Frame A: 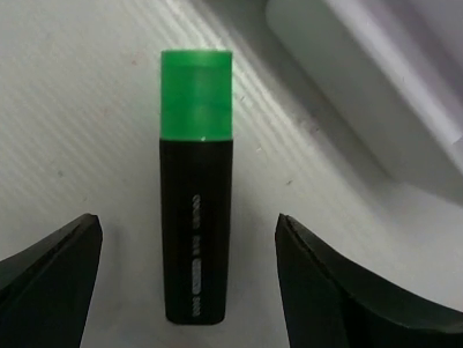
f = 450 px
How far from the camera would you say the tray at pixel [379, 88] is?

The depth is 0.122 meters.

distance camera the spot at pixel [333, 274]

About 0.095 meters.

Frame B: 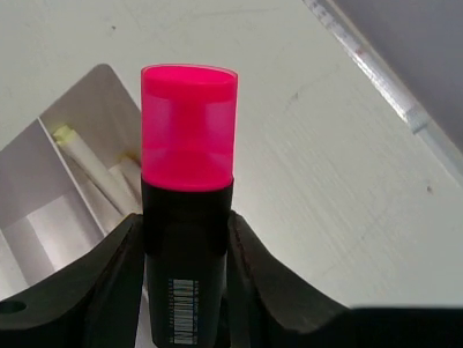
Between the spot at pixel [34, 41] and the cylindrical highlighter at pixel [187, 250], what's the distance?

Straight line: 0.335 meters.

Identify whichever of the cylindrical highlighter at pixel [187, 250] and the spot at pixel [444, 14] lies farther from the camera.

The spot at pixel [444, 14] is further.

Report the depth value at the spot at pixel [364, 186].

Somewhere near 0.373 meters.

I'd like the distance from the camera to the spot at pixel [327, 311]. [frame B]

0.074 meters from the camera.

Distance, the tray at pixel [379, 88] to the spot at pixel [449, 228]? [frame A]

They're about 0.096 meters apart.

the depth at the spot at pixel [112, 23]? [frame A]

The spot at pixel [112, 23] sits about 0.170 meters away.

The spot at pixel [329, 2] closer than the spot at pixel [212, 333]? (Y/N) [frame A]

Y

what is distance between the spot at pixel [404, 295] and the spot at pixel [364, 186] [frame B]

The distance is about 0.088 meters.

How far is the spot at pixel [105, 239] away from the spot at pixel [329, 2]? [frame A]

~0.124 meters

